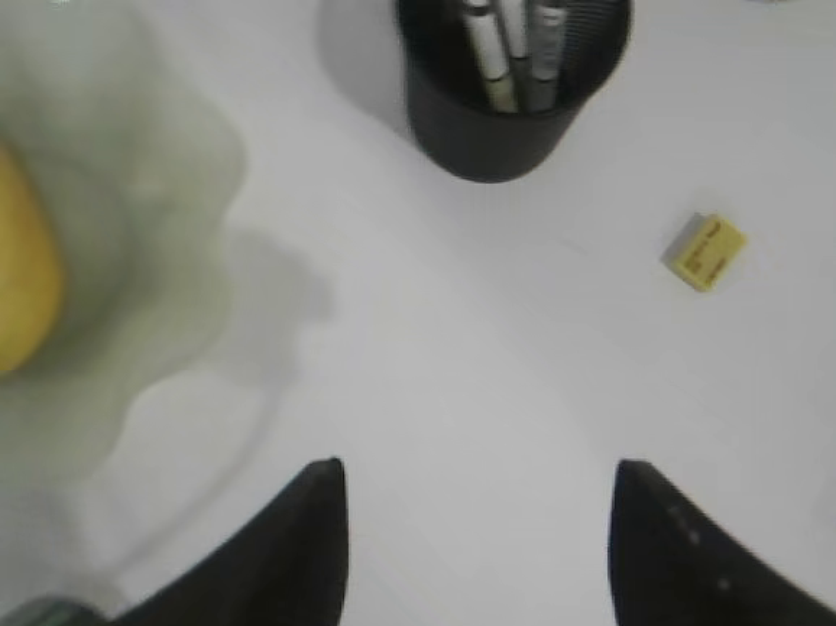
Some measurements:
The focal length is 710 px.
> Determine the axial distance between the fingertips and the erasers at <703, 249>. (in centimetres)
23.1 centimetres.
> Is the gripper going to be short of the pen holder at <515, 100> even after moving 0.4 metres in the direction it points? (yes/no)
No.
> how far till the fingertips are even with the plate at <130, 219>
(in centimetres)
22.2 centimetres.
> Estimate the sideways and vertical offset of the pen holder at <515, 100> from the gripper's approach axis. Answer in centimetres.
1.8 centimetres to the right, 5.5 centimetres up.
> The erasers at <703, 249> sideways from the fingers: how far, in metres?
0.110 metres to the right.
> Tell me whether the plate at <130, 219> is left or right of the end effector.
Left.
